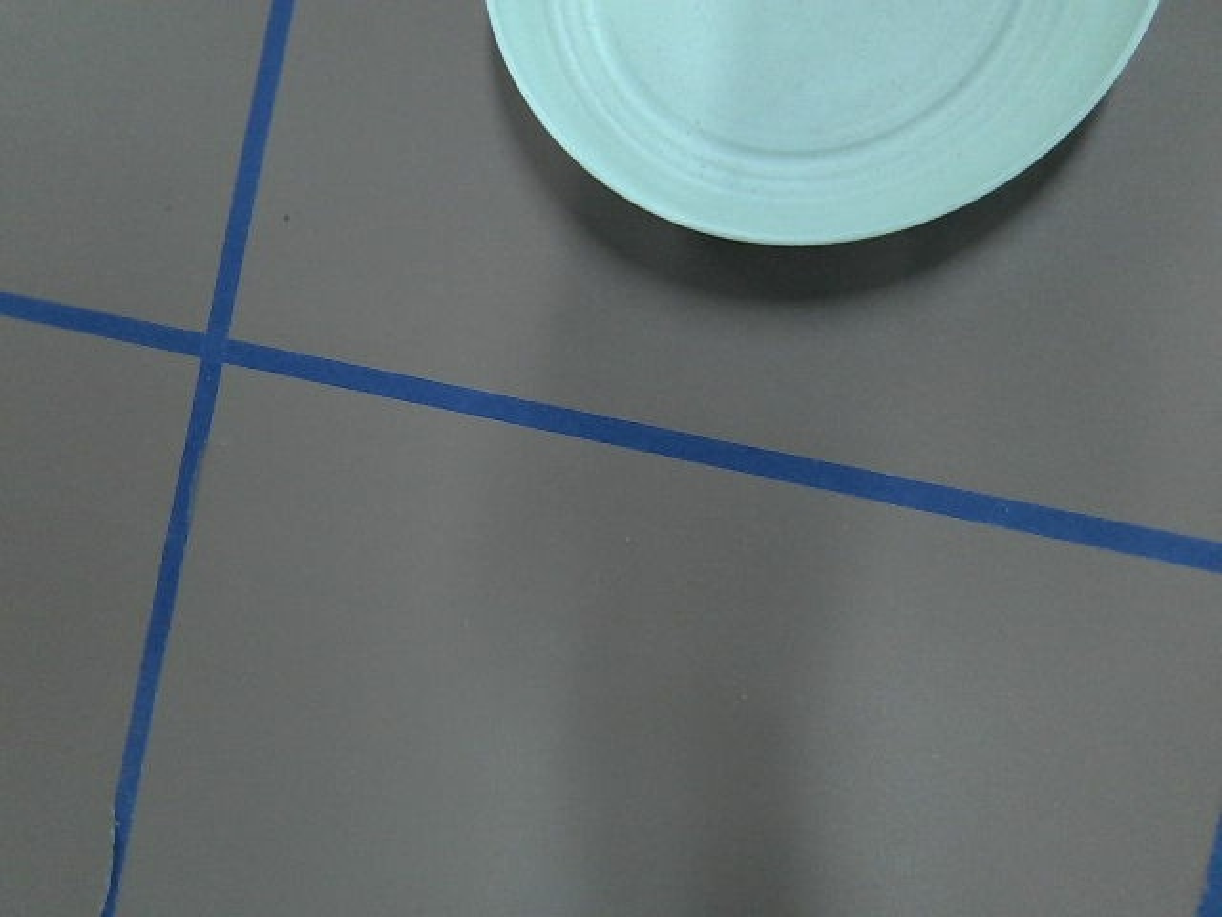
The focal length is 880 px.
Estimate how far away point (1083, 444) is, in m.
0.305
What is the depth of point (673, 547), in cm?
33.1
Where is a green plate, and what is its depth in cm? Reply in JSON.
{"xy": [783, 123], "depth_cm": 31.6}
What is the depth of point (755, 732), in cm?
32.6
